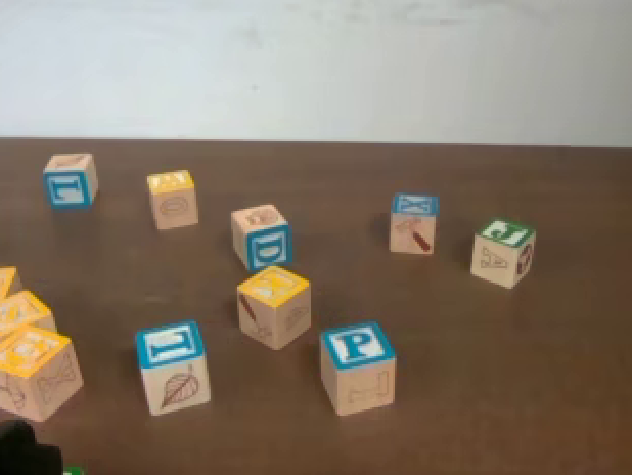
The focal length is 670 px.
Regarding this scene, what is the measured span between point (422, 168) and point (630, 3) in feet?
0.754

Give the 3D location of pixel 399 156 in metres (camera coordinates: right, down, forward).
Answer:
(0.078, -0.074, 0.603)

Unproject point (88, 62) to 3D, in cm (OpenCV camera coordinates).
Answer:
(-20.1, -15.7, 60.5)

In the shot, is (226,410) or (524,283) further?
(524,283)

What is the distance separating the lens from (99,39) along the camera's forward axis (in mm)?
594

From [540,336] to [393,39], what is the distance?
0.311 meters

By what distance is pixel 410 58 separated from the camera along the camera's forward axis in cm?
58.5

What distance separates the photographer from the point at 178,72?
1.988ft

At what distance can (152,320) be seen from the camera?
404 millimetres

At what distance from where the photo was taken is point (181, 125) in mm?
633

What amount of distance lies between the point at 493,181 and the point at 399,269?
6.39 inches

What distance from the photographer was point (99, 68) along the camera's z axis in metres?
0.608

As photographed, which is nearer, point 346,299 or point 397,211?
point 346,299

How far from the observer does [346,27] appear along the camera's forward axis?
57.5 cm

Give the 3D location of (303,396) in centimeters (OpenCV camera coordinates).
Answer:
(-0.5, 8.1, 34.6)

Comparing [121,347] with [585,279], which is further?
[585,279]

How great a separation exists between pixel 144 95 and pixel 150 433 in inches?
14.77

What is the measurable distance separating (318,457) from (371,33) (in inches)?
15.32

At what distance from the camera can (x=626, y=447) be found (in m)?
0.308

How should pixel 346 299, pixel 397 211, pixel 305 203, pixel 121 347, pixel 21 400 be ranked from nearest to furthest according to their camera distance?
1. pixel 21 400
2. pixel 121 347
3. pixel 346 299
4. pixel 397 211
5. pixel 305 203

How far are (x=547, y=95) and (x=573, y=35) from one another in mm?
57

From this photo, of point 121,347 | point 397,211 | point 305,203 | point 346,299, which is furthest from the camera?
point 305,203

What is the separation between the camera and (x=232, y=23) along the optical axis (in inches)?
22.80
